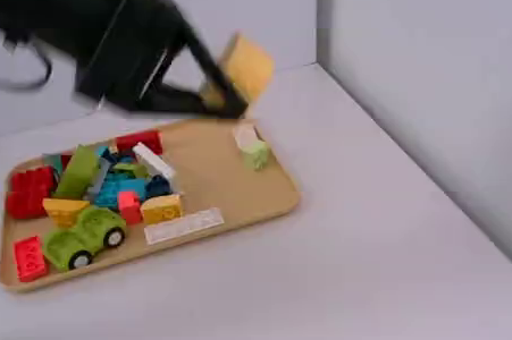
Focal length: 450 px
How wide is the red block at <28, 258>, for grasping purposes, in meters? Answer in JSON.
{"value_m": 0.035}
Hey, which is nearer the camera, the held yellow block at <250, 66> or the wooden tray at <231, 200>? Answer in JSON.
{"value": "held yellow block"}
